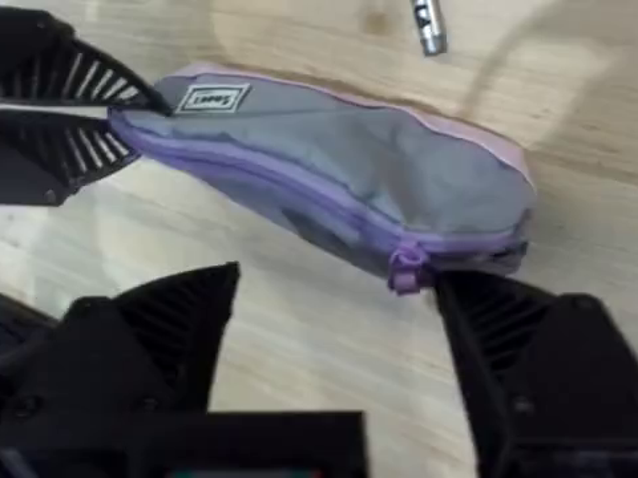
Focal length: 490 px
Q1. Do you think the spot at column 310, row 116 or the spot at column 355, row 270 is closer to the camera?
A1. the spot at column 310, row 116

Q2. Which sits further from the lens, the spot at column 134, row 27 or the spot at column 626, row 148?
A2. the spot at column 134, row 27

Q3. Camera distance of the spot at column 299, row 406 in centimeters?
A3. 36.4 centimeters

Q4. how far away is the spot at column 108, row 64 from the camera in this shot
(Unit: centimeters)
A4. 23.1 centimeters

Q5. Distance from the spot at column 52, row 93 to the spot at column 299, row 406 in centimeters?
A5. 26.0 centimeters

